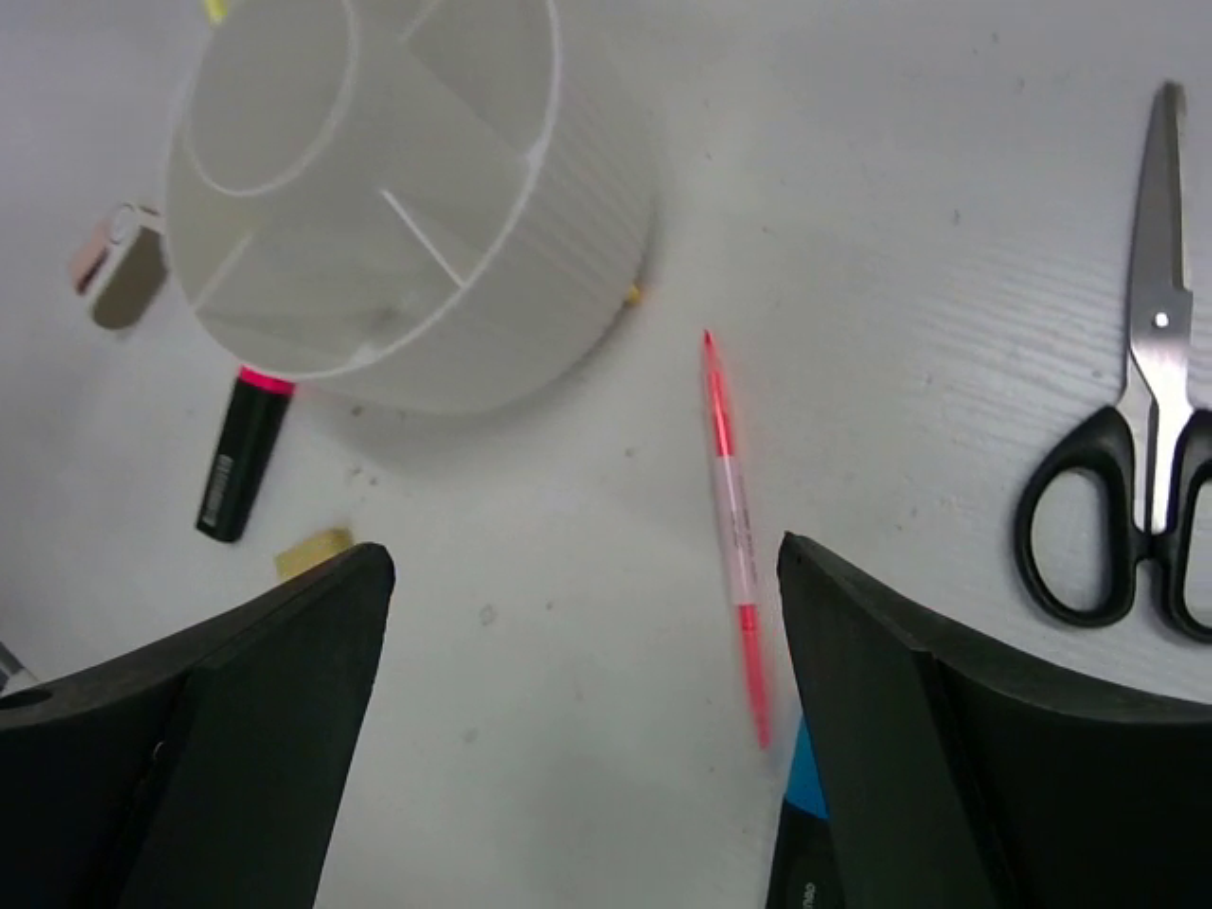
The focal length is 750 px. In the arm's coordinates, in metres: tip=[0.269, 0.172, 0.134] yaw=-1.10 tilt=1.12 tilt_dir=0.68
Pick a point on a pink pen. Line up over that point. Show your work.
Pink pen: at (730, 487)
Where the gripper would land: (730, 576)
Offset right in the picture ≈ 0.002 m
Offset up in the picture ≈ 0.030 m
Picture right, in the arm's axes = (cos(yaw), sin(yaw)) = (cos(-1.10), sin(-1.10)) = (0.454, -0.891)
Picture up, in the arm's axes = (-sin(yaw), cos(yaw)) = (0.891, 0.454)
Move = offset right × picture right + offset up × picture up = 0.002 × (0.454, -0.891) + 0.030 × (0.891, 0.454) = (0.028, 0.012) m
Target = tip + move = (0.269, 0.172) + (0.028, 0.012) = (0.297, 0.184) m
Distance to move = √(0.028² + 0.012²) = 0.030 m
Already lined up (within 0.02 m)? 0.030 ≥ 0.02, so no
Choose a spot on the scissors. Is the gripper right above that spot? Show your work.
Scissors: at (1146, 445)
Where the gripper would land: (730, 576)
Offset right in the picture ≈ 0.119 m
Offset up in the picture ≈ 0.030 m
Picture right, in the arm's axes = (cos(yaw), sin(yaw)) = (cos(-1.10), sin(-1.10)) = (0.454, -0.891)
Picture up, in the arm's axes = (-sin(yaw), cos(yaw)) = (0.891, 0.454)
Move = offset right × picture right + offset up × picture up = 0.119 × (0.454, -0.891) + 0.030 × (0.891, 0.454) = (0.081, -0.092) m
Target = tip + move = (0.269, 0.172) + (0.081, -0.092) = (0.350, 0.080) m
Distance to move = √(0.081² + (-0.092)²) = 0.123 m
Lined up (within 0.02 m)? 0.123 ≥ 0.02, so no
